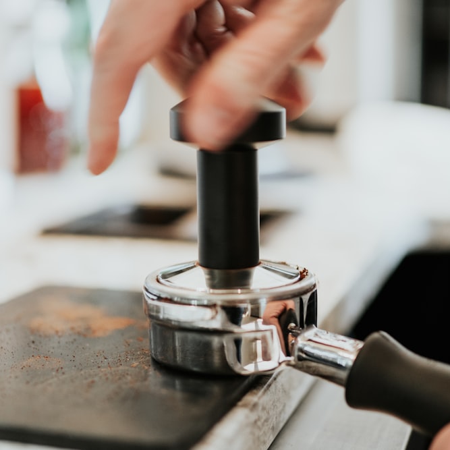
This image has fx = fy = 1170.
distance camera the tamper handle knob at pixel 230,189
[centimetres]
The camera is 46.8 centimetres from the tamper handle knob at pixel 230,189.
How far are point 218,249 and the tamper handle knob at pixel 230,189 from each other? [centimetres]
Estimated: 2.6 centimetres.
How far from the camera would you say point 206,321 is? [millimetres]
That's 465 millimetres.
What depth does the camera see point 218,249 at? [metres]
0.477 metres from the camera.
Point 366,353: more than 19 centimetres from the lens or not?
yes
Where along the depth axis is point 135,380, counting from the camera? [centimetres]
47.1 centimetres or so.
